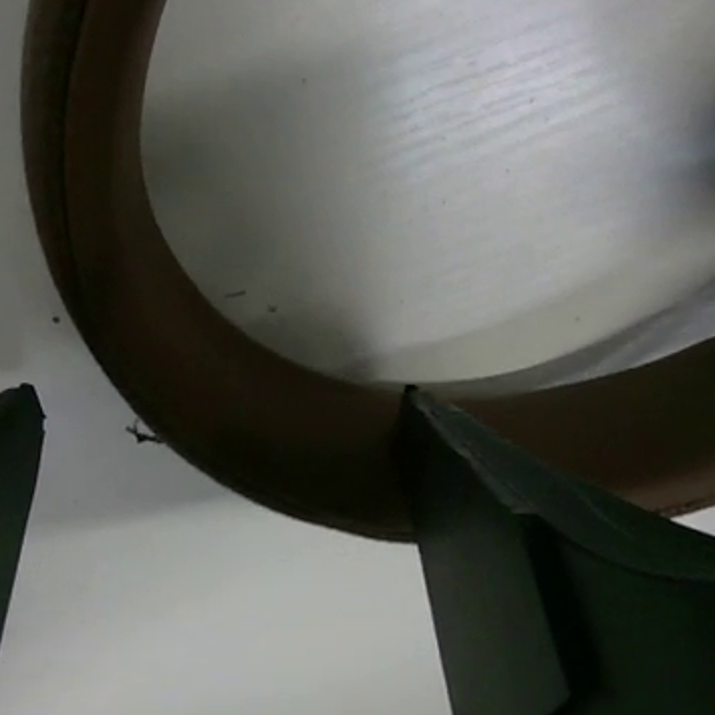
Quick one: is the brown headband located at <681, 434> leftward of the tool tip?
No.
